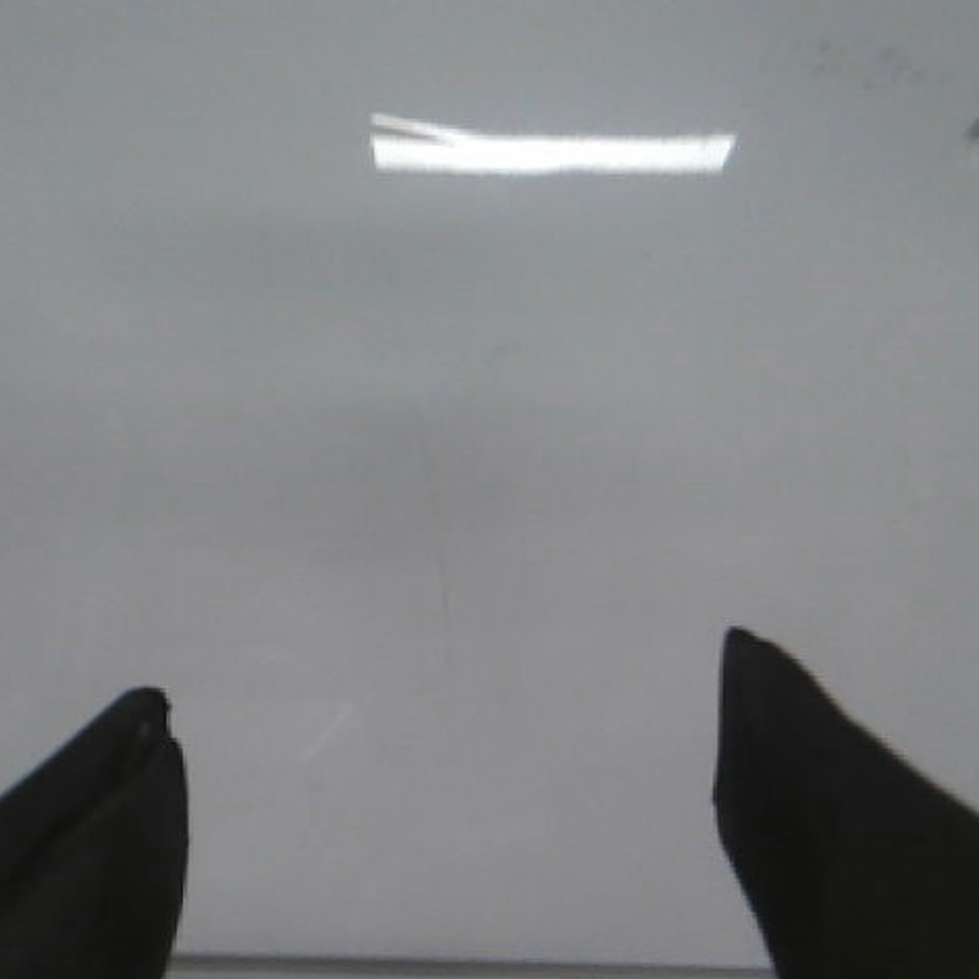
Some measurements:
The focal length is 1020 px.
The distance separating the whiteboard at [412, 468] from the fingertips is 236 mm.
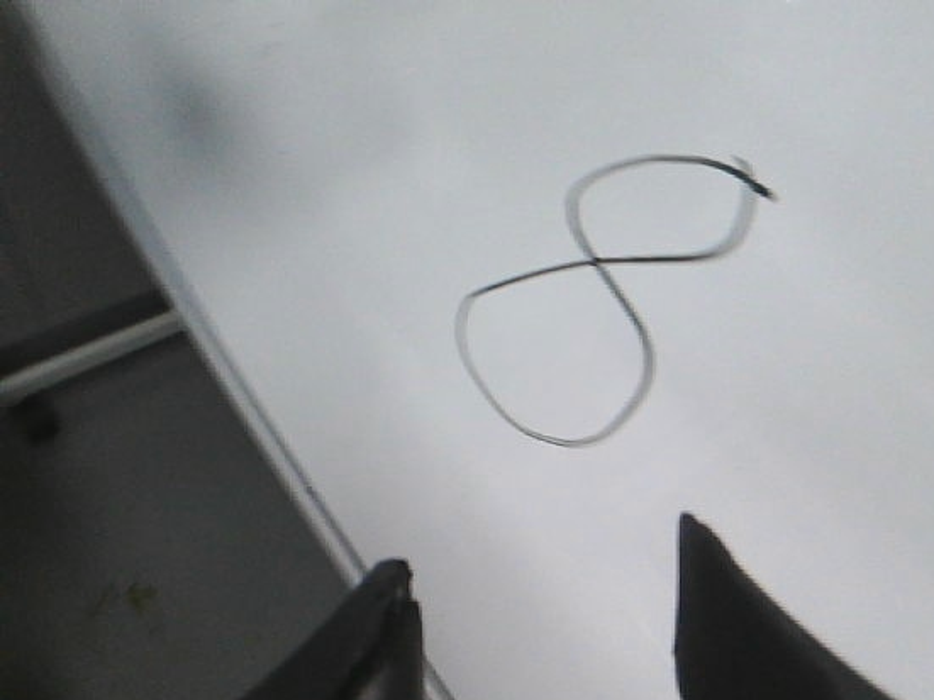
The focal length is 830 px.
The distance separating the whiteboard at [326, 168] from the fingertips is 412 mm.
